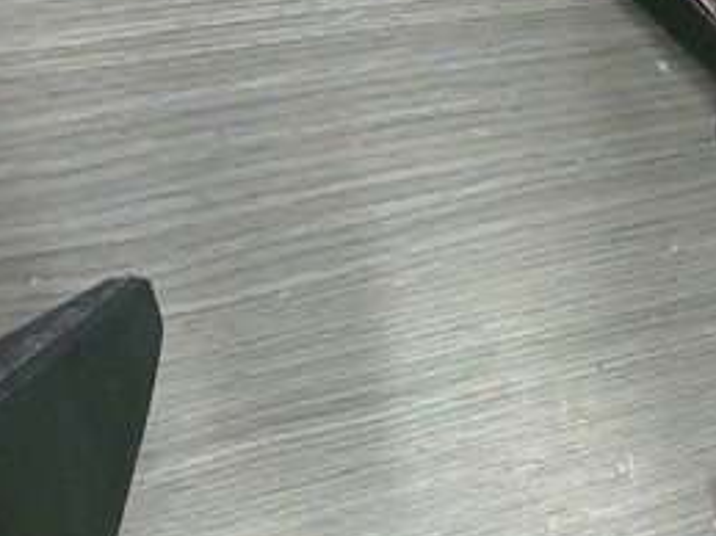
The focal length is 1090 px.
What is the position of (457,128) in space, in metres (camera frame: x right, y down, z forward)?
(0.027, -0.037, 0.287)

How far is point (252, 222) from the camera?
0.272 m

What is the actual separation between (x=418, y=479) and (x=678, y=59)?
0.141 m

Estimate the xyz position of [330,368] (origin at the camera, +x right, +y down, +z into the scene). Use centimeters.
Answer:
(-0.6, 2.5, 27.5)

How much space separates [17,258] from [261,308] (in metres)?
0.057

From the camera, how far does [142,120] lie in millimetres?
266

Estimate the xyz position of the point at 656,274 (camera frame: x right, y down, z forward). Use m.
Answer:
(0.084, 0.002, 0.300)

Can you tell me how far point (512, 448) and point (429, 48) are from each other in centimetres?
10.8

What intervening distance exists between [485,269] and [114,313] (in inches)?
6.46

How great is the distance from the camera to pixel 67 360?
12.0cm

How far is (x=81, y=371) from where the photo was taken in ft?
0.410

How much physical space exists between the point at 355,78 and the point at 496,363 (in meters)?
0.083

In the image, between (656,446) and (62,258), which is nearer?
(62,258)

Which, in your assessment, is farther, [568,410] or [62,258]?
[568,410]

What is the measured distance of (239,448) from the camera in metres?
0.267

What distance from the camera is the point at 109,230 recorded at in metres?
0.263

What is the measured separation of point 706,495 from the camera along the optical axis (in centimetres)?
29.9

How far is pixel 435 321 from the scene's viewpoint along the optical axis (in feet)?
0.926

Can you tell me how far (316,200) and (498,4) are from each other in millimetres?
76

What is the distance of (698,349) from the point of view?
0.302 metres
